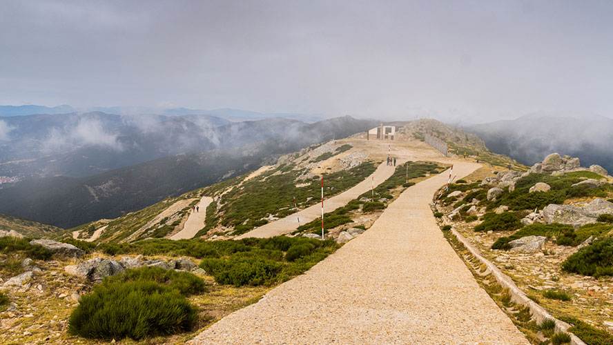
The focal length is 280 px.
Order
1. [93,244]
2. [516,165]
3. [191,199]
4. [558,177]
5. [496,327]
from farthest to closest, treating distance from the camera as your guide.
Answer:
[191,199] > [516,165] > [558,177] > [93,244] > [496,327]

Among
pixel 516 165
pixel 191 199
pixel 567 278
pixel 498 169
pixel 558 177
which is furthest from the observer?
pixel 191 199

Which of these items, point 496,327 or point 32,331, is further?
point 496,327

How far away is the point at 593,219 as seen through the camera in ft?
34.9

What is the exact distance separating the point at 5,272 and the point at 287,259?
7581 millimetres

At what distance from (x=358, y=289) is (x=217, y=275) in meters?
4.11

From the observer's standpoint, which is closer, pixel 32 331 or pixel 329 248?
pixel 32 331

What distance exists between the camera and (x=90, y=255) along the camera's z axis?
9.04 metres

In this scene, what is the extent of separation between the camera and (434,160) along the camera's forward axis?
50.8 metres

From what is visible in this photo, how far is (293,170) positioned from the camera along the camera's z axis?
62.4 metres

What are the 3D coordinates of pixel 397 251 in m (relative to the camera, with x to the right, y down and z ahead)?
(3.62, 3.15, 11.30)

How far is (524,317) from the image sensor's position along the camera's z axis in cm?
586

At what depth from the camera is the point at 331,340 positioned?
473 cm

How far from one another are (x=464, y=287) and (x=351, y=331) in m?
4.25

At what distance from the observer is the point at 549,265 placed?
8.83 m

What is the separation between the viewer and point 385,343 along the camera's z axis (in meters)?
4.67

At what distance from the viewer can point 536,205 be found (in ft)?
45.5

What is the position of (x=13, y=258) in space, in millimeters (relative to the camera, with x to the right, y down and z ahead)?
(-7144, 2095, 6914)

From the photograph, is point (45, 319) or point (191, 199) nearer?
point (45, 319)

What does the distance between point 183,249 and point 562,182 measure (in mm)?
20035

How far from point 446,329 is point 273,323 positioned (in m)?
3.23

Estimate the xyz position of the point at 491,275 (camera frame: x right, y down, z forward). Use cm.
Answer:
(548, 305, 839)

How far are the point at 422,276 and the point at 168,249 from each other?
1054 centimetres
